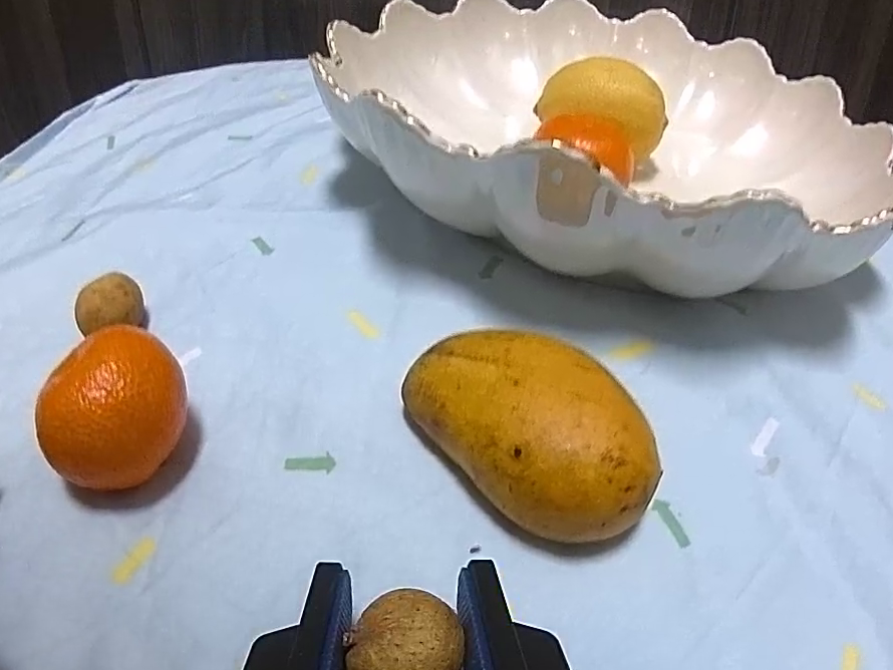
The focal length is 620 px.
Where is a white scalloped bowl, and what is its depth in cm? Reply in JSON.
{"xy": [695, 239], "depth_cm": 16.3}
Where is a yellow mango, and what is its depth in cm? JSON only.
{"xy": [535, 434], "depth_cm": 14.1}
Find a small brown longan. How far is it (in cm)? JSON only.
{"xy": [404, 658], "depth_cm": 9.9}
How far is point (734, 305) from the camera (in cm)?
21.6
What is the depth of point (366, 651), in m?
0.101
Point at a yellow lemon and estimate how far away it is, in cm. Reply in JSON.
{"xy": [605, 93], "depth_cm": 24.2}
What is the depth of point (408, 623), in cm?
10.2
